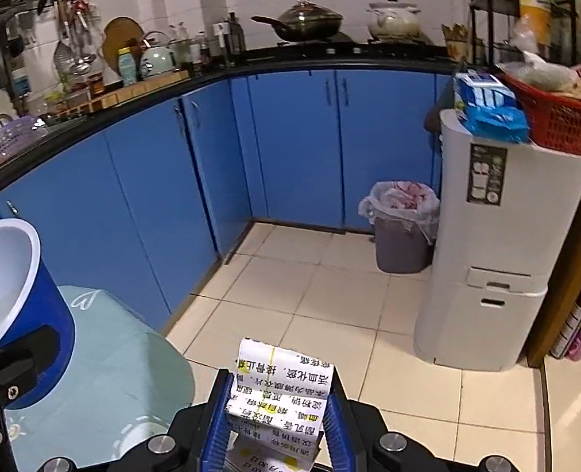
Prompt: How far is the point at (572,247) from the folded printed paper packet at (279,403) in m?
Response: roughly 0.953 m

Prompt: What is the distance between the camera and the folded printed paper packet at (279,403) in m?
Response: roughly 0.101 m

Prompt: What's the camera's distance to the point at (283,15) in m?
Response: roughly 1.383 m

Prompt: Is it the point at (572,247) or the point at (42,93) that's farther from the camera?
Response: the point at (42,93)

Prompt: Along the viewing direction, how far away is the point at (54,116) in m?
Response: roughly 0.936 m

